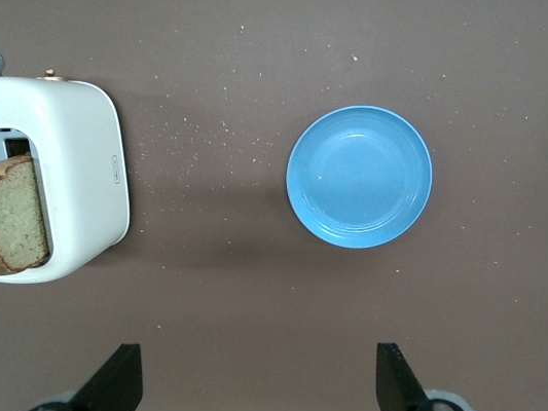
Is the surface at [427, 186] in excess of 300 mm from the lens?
yes
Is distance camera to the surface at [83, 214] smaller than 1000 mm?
yes
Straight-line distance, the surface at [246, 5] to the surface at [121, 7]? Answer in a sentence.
In the real scene, the surface at [246, 5] and the surface at [121, 7] are separated by 164 mm, point to point.
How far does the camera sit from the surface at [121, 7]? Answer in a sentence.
The range from the camera to the surface at [121, 7] is 524 mm.
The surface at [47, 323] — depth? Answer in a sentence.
Judging by eye, the surface at [47, 323] is 639 mm from the camera.
